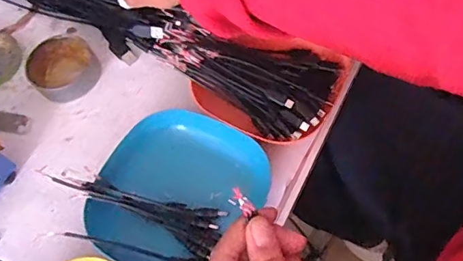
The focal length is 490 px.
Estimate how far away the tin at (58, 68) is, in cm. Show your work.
Edge pixels: (36, 89), (88, 43)
Real size ≈ 7.0 cm
Apparent size = √((88 - 36)² + (89 - 43)²) = 69 px
Distance = focal length · real size / apparent size = 490 · 7.0 / 69 = 49.7 cm
